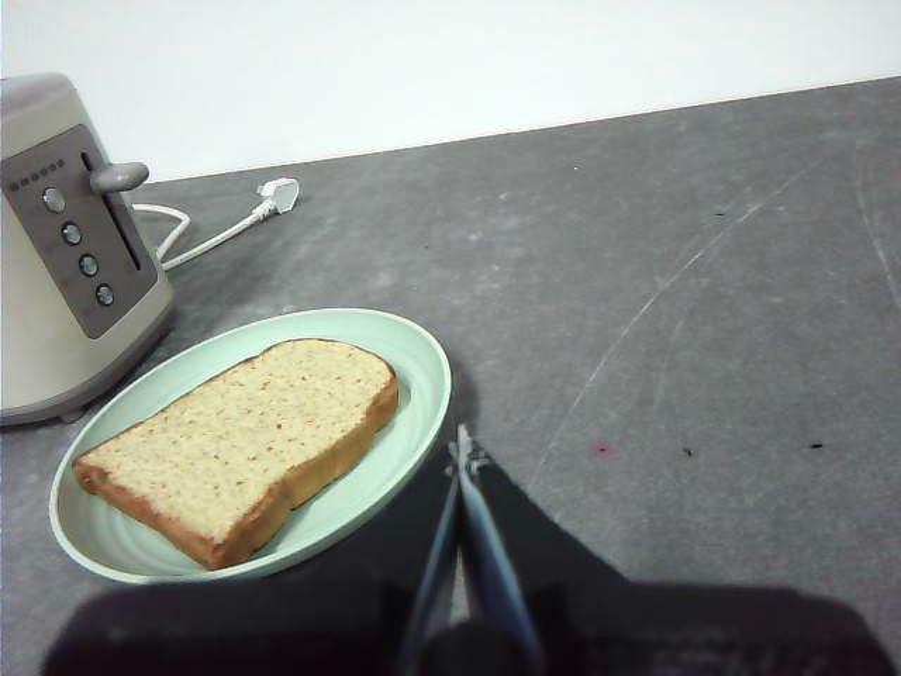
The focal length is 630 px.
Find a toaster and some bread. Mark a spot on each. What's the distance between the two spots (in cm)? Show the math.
Toaster: pixel (86, 309), depth ≈ 39.0 cm
Bread: pixel (214, 471), depth ≈ 29.9 cm
Difference in the image plane ≈ 13.8 cm
Depth difference = 39.0 - 29.9 = 9.1 cm
Straight-line distance = sqrt(difference in the image plane^2 + depth difference^2) = sqrt(13.8^2 + 9.1^2) = 16.5 cm
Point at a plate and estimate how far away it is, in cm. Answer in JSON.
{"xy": [114, 545], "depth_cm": 28.4}
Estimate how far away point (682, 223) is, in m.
0.47
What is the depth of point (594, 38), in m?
0.67
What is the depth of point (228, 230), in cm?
63.4
